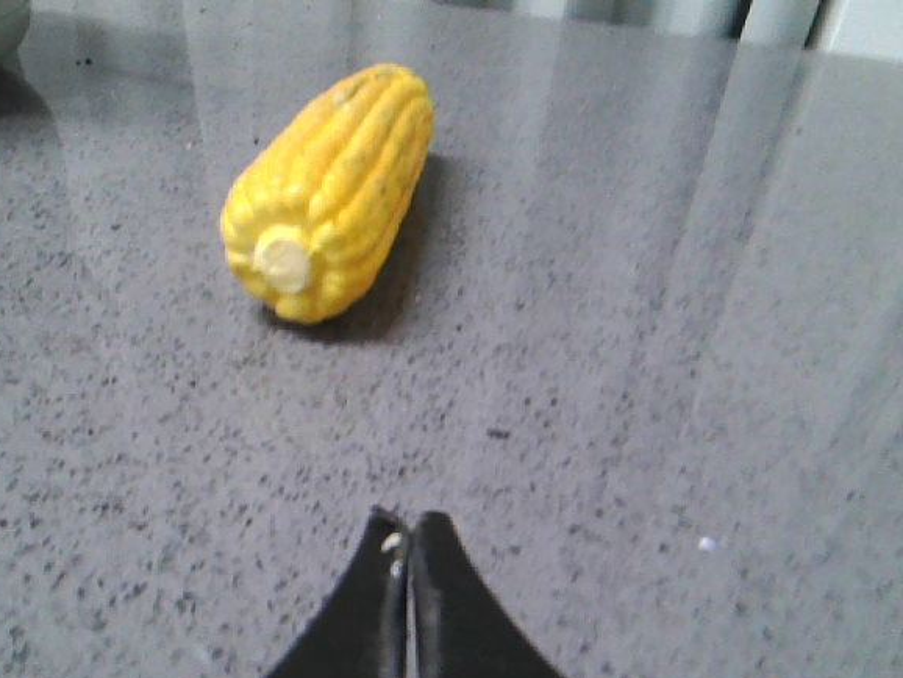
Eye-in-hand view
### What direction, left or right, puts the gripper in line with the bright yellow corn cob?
left

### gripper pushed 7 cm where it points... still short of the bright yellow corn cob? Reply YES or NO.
YES

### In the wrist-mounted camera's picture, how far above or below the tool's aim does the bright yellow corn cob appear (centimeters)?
3.5 up

